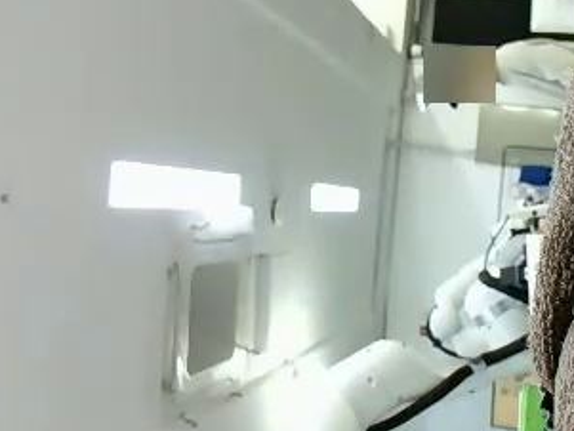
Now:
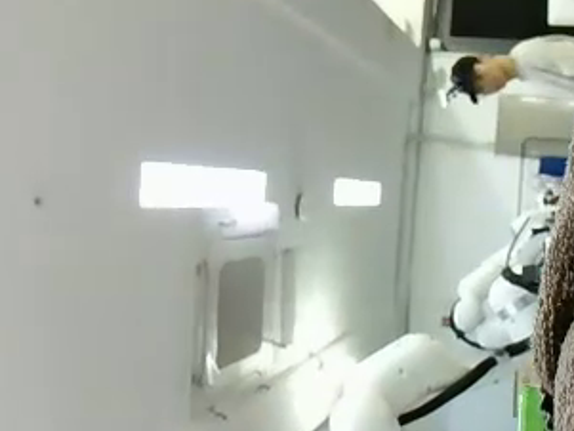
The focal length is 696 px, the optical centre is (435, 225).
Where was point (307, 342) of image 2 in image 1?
[282, 349]
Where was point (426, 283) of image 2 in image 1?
[403, 290]
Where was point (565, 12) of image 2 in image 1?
[548, 19]
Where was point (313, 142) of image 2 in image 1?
[290, 146]
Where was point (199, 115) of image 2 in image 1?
[173, 115]
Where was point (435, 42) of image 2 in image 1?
[417, 49]
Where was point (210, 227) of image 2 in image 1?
[182, 230]
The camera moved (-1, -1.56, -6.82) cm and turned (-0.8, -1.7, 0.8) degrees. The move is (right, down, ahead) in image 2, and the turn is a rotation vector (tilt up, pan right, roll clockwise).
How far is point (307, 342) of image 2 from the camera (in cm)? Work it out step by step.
In image 1: (282, 349)
Lens distortion: small
Corrected for the turn = (282, 349) rotated by (0.8, 1.7, -0.8) degrees = (306, 340)
Parallax in y = 340 - 342 = -2 px, too small to triangulate
Estimated depth ~ 400.5 cm
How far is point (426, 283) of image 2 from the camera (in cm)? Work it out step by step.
In image 1: (403, 290)
Lens distortion: small
Corrected for the turn = (403, 290) rotated by (0.8, 1.7, -0.8) degrees = (425, 280)
Parallax in y = 280 - 283 = -3 px, too small to triangulate
Estimated depth ~ 562.8 cm
